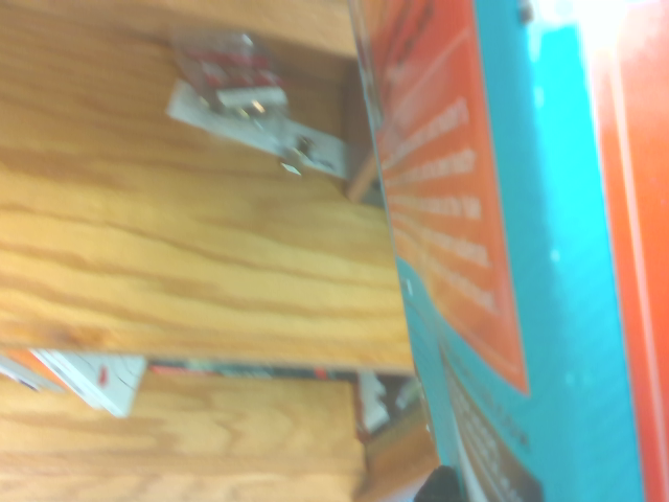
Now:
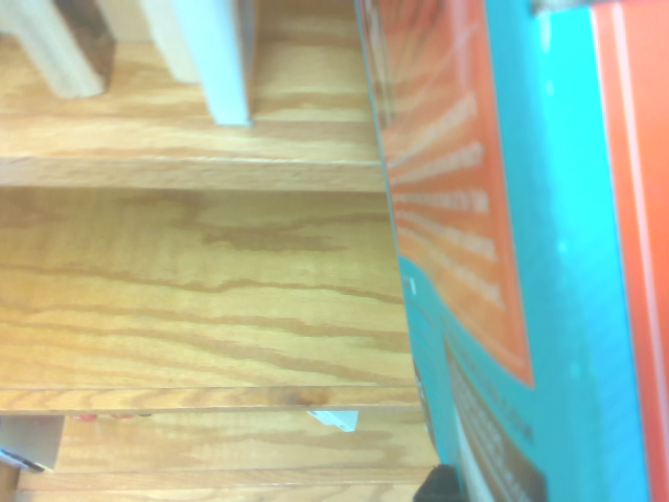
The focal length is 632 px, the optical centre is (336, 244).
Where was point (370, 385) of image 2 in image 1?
[151, 327]
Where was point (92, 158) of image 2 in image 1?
out of view
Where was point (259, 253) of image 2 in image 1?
[39, 181]
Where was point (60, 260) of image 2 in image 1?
out of view
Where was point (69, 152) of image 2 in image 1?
out of view
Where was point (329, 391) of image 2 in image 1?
[105, 331]
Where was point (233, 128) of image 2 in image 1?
out of view
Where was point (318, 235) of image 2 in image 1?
[111, 173]
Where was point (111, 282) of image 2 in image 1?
out of view
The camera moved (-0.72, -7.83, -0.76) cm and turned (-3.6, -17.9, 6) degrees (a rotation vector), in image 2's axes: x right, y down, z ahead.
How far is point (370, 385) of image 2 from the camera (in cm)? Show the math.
Same point in image 1: (151, 327)
Lens distortion: small
Without the rotation = (151, 327) rotated by (3.6, 17.9, -6) degrees = (361, 292)
Disparity in y = 292 − 385 = -93 px
Pixels from centre = 292 − 244 = 48 px
Depth = (focal length × move down − pixels from centre × move ahead) ÷ disparity = (632 × (-7.83) − 48 × (-0.76)) ÷ (-93) = (-4948.56 − (-36.48)) ÷ (-93) = -4912.08 ÷ (-93) = 52.8 cm
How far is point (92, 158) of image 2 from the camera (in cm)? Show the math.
Same point in image 1: out of view, so can't triangulate
Depth by eye ≈ 22.5 cm
